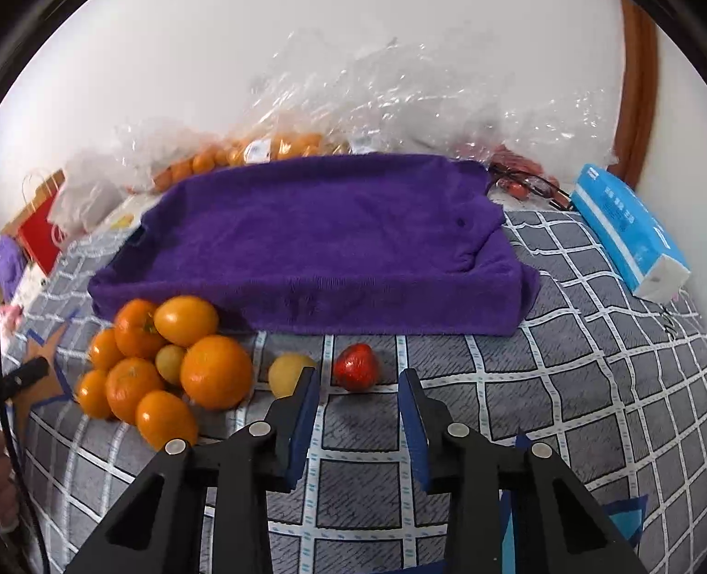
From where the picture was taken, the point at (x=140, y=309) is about 0.143 m away.
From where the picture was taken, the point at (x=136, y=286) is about 0.158 m away.
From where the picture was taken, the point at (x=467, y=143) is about 0.292 m away.
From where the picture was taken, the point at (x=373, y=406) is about 0.132 m away.
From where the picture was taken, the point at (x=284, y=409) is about 0.086 m away.
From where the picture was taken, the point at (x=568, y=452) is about 0.095 m away.
